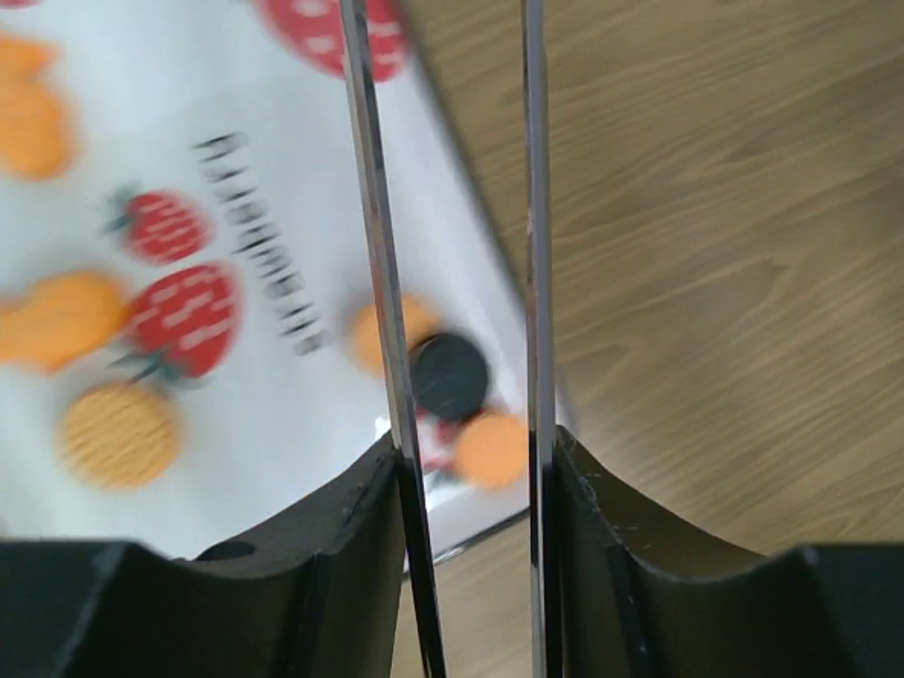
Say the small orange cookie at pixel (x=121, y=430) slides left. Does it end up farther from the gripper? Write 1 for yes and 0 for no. 1
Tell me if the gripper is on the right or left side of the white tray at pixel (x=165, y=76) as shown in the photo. Right.
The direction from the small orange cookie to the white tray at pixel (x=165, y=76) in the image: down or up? Up.
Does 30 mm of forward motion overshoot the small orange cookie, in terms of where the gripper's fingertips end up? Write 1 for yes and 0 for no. 0
